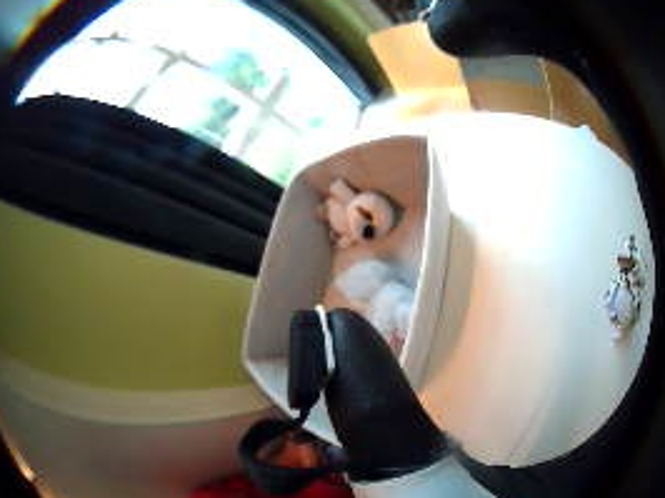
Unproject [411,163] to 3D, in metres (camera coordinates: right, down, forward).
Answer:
(0.121, -0.125, 0.274)

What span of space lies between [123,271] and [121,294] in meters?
0.05

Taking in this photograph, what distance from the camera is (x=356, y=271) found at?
31.6cm

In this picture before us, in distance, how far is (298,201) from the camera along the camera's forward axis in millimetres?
373

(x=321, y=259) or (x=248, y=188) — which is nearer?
(x=321, y=259)

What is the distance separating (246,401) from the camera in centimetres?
36.8

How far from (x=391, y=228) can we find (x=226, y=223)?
17.91 inches

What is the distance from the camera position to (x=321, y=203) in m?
0.41

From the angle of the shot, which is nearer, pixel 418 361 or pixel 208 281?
pixel 418 361

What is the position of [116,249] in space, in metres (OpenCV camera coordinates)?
(-0.400, -0.004, 0.218)

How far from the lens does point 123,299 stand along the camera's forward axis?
0.743ft

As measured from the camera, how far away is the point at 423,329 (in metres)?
0.20

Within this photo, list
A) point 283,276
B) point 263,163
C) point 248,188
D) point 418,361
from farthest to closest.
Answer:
point 263,163, point 248,188, point 283,276, point 418,361

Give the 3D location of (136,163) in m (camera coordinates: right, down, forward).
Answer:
(-0.500, -0.241, 0.315)

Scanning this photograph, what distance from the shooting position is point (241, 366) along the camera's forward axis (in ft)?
1.43

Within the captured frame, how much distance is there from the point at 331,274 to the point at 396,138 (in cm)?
29.0

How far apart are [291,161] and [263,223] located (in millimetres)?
688

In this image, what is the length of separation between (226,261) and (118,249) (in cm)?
33.6

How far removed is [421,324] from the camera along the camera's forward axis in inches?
7.43

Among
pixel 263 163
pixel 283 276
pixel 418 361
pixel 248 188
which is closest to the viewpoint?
pixel 418 361

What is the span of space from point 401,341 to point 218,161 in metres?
0.67

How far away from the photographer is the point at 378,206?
1.120 ft

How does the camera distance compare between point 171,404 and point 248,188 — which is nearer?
point 171,404
